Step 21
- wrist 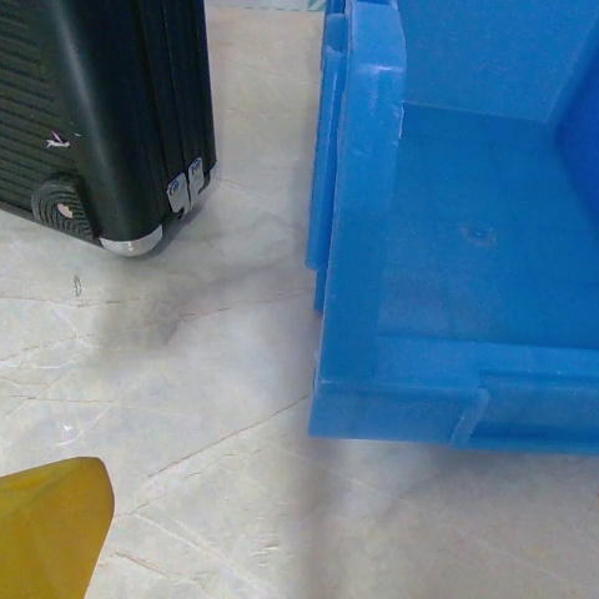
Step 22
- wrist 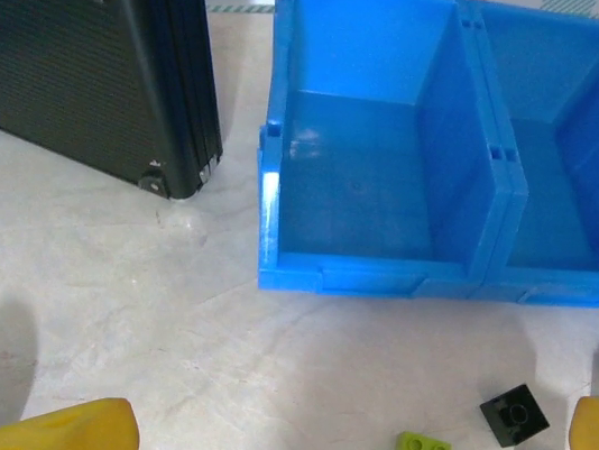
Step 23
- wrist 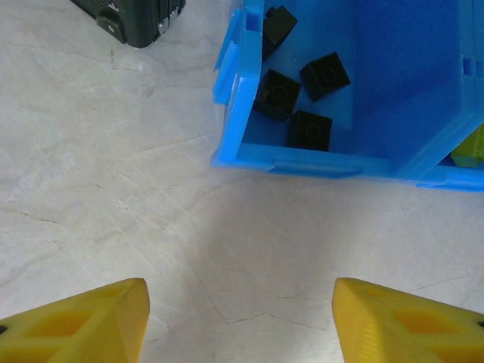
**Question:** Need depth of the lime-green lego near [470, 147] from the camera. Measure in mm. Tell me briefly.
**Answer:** Maybe 282 millimetres.

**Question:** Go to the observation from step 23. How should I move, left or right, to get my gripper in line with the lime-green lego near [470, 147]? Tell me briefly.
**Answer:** right

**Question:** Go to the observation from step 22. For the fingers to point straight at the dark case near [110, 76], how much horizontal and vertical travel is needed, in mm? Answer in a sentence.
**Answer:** The offset is 132 millimetres left and 56 millimetres up.

